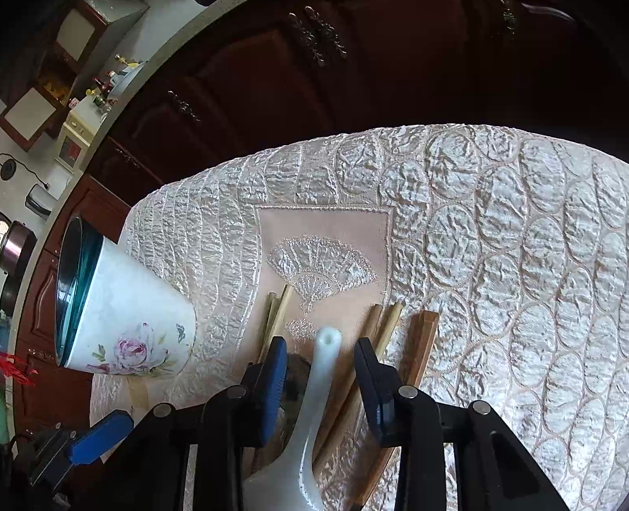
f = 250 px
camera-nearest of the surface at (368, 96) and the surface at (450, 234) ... surface at (450, 234)
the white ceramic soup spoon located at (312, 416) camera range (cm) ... 11.0
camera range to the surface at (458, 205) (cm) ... 11.3
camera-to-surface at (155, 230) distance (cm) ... 26.4
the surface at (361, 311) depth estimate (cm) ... 14.0
